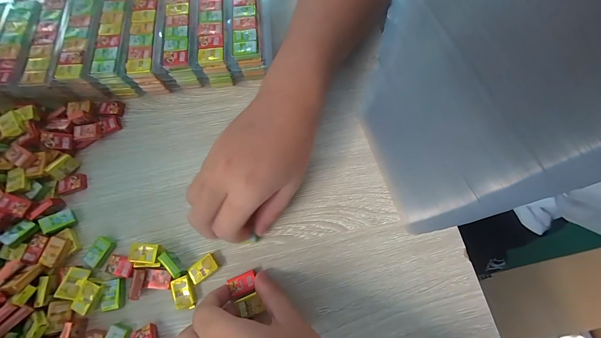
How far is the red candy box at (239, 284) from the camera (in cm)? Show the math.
Edges: (227, 285), (256, 272)
Real span ≈ 2.9 cm
Apparent span = √((256 - 227)² + (285 - 272)²) = 32 px
Focal length ≈ 250 px
Distance = focal length · real span / apparent span = 250 · 2.9 / 32 = 22.7 cm
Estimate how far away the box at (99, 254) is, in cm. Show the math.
Edges: (110, 237), (87, 266)
Real span ≈ 3.6 cm
Apparent span = √((110 - 87)² + (266 - 237)²) = 37 px
Distance = focal length · real span / apparent span = 250 · 3.6 / 37 = 24.3 cm
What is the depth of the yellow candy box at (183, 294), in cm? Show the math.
Edges: (180, 277), (189, 309)
Real span ≈ 3.0 cm
Apparent span = √((189 - 180)² + (309 - 277)²) = 33 px
Distance = focal length · real span / apparent span = 250 · 3.0 / 33 = 22.7 cm
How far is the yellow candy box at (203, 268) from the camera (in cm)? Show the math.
Edges: (190, 278), (216, 260)
Real span ≈ 2.9 cm
Apparent span = √((216 - 190)² + (278 - 260)²) = 32 px
Distance = focal length · real span / apparent span = 250 · 2.9 / 32 = 22.7 cm
